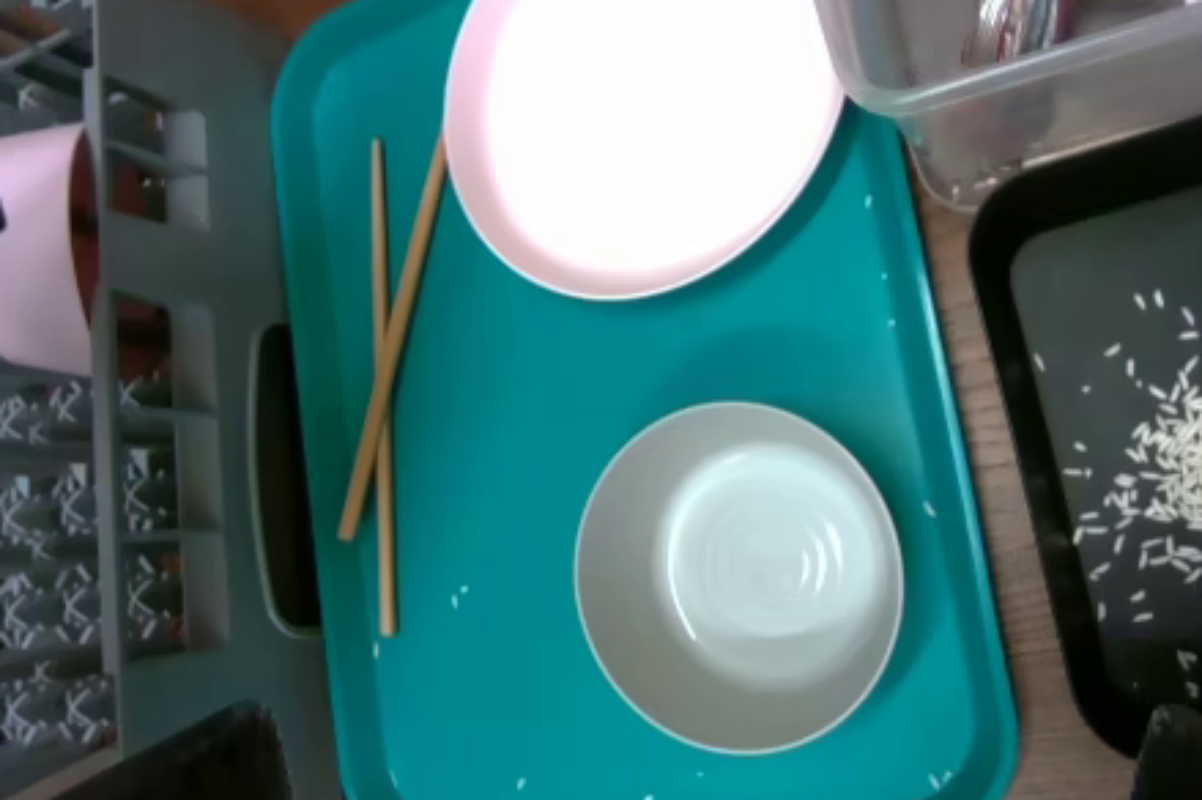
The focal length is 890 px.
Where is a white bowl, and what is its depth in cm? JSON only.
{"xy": [735, 552], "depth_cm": 34.7}
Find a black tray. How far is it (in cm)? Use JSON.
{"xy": [1102, 228], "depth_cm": 30.6}
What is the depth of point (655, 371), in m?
0.37
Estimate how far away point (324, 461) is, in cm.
42.8
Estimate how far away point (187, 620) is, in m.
0.38
